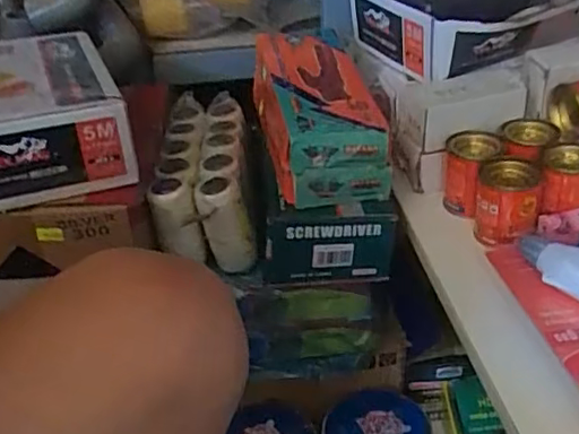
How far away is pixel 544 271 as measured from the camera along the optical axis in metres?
0.474

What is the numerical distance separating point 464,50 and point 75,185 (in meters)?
0.397

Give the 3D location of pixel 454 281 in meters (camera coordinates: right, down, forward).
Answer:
(0.171, 0.068, 0.664)

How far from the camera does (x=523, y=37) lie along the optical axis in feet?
2.226

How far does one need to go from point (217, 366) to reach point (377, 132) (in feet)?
1.061

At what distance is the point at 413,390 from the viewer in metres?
0.734

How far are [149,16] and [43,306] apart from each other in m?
0.619

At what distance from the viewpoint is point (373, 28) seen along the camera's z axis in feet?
2.445

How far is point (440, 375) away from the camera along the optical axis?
726mm

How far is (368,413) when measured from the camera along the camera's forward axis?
684 millimetres

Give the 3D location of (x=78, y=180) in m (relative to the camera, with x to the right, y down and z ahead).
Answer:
(-0.180, -0.031, 0.573)

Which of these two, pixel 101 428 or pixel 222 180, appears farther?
pixel 222 180

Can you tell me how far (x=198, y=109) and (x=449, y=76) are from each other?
0.994 ft

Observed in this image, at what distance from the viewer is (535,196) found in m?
0.546

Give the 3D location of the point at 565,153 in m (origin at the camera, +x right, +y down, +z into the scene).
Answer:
(0.254, -0.059, 0.585)

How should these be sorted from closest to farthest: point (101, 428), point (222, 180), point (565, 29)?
1. point (101, 428)
2. point (222, 180)
3. point (565, 29)

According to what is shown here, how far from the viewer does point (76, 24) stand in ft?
2.515

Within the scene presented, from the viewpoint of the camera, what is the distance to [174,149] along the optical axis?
0.708 metres

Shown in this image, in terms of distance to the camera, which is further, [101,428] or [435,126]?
[435,126]

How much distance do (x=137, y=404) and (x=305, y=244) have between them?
0.310 m

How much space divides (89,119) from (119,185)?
0.066m

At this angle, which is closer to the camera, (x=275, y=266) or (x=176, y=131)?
(x=275, y=266)

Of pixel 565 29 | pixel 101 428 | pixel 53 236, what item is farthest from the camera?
pixel 565 29
